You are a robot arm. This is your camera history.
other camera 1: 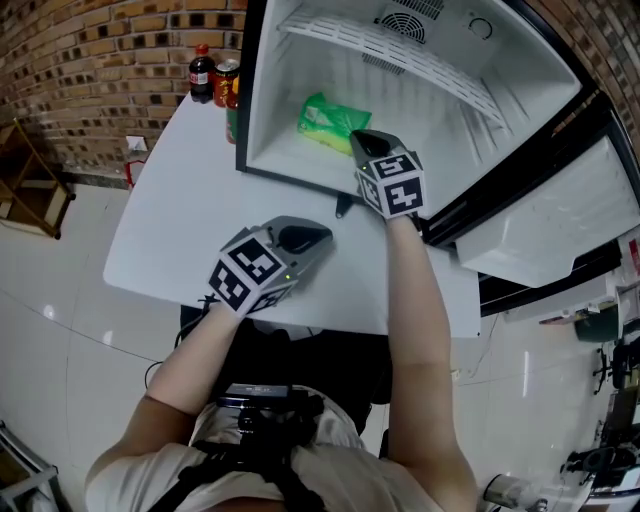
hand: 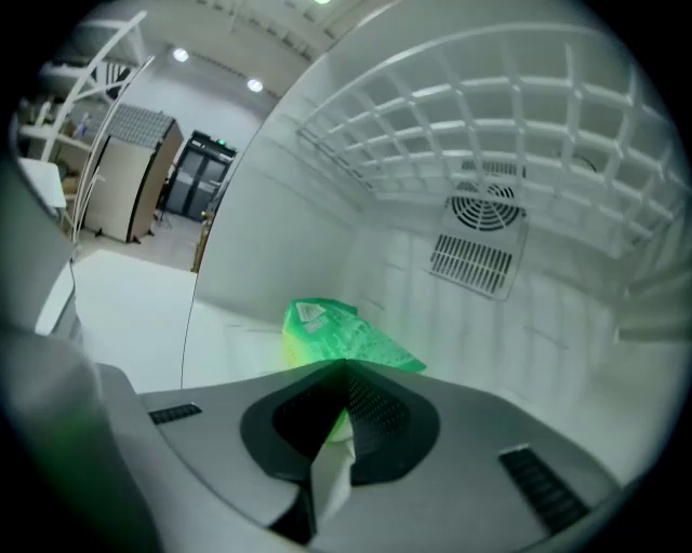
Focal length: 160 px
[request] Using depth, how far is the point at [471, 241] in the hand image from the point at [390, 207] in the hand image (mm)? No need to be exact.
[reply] Approx. 130mm.
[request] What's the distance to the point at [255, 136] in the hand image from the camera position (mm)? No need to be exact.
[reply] Approx. 136mm.
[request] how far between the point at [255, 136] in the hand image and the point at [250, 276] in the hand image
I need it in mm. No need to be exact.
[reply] Approx. 165mm.
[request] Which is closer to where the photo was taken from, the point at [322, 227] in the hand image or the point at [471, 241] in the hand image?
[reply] The point at [471, 241] in the hand image.
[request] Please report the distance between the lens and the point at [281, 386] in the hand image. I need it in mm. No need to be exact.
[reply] Approx. 66mm.
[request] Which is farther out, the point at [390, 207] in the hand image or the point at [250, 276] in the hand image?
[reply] The point at [390, 207] in the hand image.
